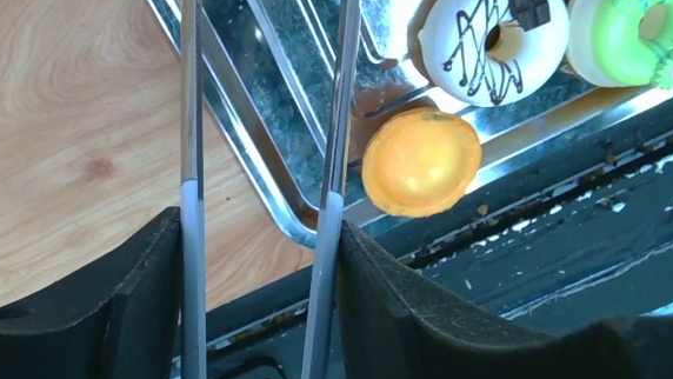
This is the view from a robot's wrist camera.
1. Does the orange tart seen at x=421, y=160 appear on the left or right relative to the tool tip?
right
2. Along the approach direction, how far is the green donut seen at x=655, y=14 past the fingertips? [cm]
13.4cm
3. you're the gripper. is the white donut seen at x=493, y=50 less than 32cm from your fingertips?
yep
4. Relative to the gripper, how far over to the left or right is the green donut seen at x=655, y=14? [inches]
right: 7.5in
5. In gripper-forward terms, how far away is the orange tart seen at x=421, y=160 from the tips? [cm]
8.6cm
